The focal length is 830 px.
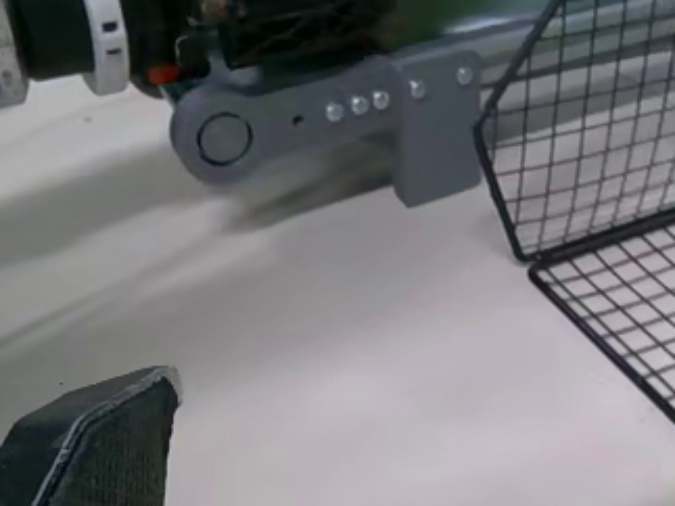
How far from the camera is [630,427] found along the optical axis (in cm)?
25.7

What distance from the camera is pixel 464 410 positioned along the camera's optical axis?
0.882 feet

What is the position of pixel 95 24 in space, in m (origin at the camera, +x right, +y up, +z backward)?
(-0.081, 0.076, -0.293)

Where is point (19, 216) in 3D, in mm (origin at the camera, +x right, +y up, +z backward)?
(-150, 16, -404)

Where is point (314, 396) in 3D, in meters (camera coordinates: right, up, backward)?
(-0.008, -0.049, -0.282)

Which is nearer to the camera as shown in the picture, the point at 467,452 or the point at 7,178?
the point at 467,452

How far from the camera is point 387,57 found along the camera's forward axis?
0.350 meters

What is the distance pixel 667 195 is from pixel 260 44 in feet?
0.607

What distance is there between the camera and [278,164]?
41.4 cm

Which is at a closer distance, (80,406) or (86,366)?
(80,406)

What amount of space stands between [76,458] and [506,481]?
0.193 metres

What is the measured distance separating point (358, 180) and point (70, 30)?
15.0 cm

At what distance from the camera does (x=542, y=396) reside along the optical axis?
0.892ft

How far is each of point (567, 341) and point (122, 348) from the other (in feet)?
0.540

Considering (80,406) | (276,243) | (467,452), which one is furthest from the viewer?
(276,243)

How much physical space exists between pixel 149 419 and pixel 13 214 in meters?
0.344

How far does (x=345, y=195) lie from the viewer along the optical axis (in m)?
0.390

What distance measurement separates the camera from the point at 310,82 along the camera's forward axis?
33.2 cm

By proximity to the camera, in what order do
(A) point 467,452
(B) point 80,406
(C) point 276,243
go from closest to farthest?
(B) point 80,406
(A) point 467,452
(C) point 276,243

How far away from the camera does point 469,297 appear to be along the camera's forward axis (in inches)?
12.59

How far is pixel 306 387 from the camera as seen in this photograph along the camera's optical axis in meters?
0.285

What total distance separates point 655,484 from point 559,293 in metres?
0.098
